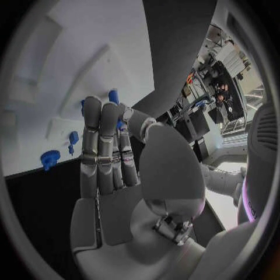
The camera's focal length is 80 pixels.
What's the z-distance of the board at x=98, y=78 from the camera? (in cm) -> approx. 8.6 cm
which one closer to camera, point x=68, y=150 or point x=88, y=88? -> point x=88, y=88
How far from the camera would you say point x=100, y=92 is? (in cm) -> approx. 10.8 cm
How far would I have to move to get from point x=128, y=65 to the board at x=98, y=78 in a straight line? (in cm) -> approx. 4.5 cm
